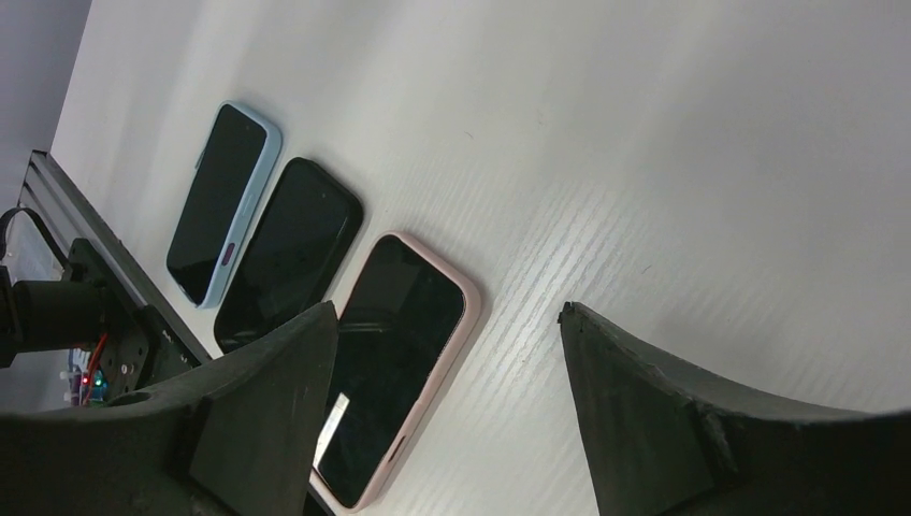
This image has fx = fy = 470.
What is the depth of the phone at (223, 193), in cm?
36.3
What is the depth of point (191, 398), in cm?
7.4
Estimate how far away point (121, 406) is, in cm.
6.8
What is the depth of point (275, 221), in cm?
30.9
